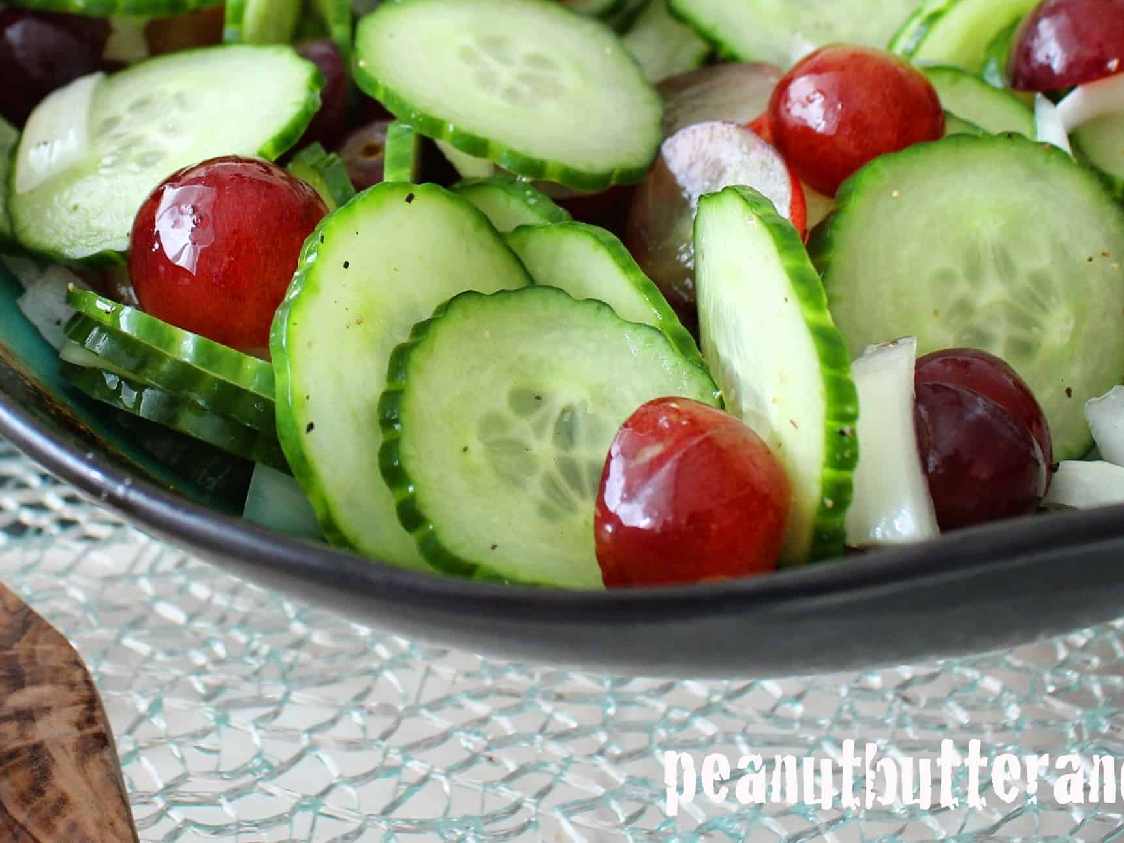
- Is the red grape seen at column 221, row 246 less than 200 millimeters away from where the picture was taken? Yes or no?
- No.
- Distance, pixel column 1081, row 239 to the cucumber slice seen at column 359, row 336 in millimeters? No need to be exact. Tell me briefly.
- I'd say 95 millimeters.
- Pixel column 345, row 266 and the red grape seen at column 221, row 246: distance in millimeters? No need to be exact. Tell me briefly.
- The distance is about 18 millimeters.
